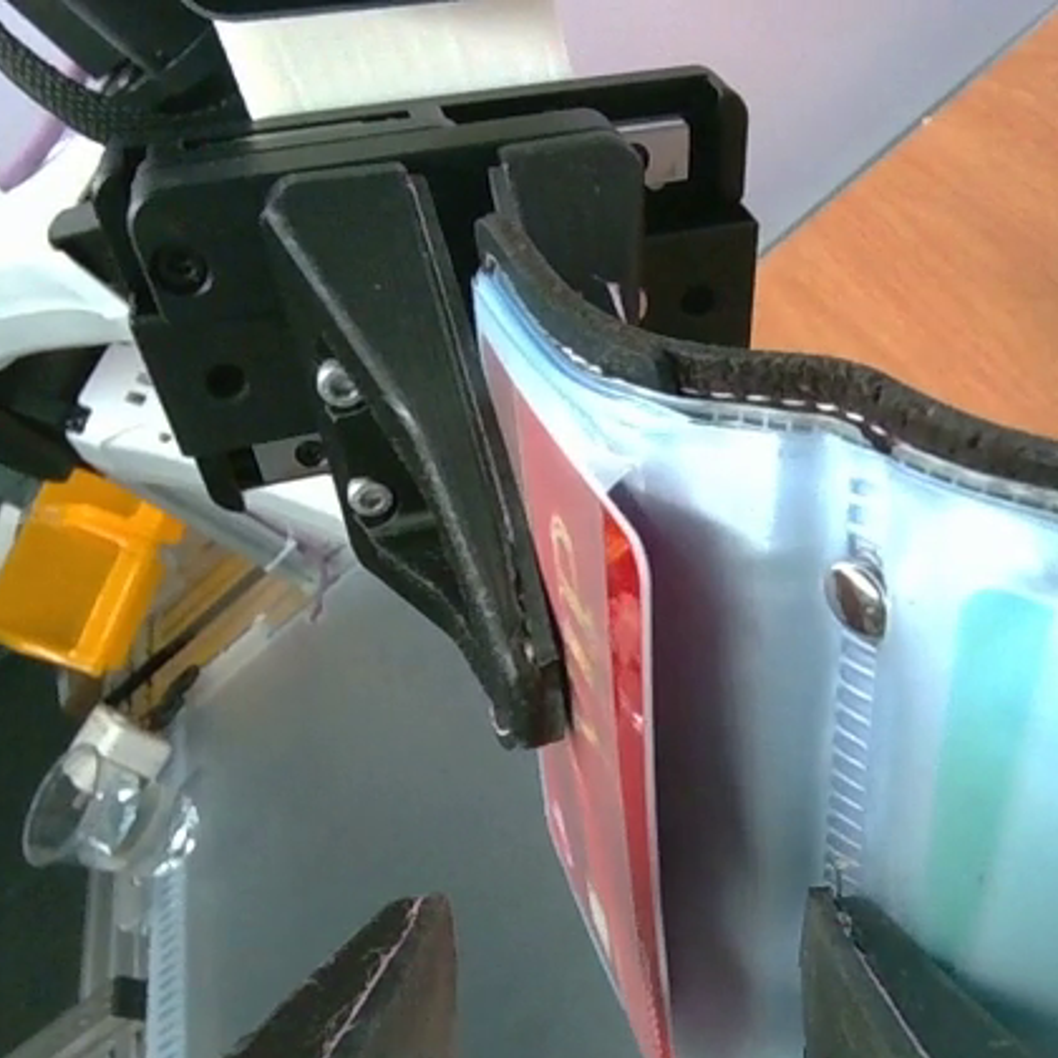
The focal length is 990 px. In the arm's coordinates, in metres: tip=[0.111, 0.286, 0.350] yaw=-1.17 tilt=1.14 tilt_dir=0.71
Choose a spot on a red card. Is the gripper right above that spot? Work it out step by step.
Red card: at (593, 555)
Where the gripper would land: (727, 987)
Offset right in the picture ~ 0.012 m (measured parallel to the ground, though from here the point appears left of the landing spot)
Offset up in the picture ~ 0.026 m
Picture right, in the arm's axes = (cos(yaw), sin(yaw)) = (cos(-1.17), sin(-1.17)) = (0.390, -0.921)
Picture up, in the arm's axes = (-sin(yaw), cos(yaw)) = (0.921, 0.390)
Move = offset right * picture right + offset up * picture up = 0.012 * (0.390, -0.921) + 0.026 * (0.921, 0.390) = (0.029, -0.001) m
New position = tip + move = (0.111, 0.286) + (0.029, -0.001) = (0.140, 0.285) m
Length of the move = sqrt(0.029**2 + (-0.001)**2) = 0.029 m
Lined up (within 0.02 m)? 0.029 >= 0.02, so no
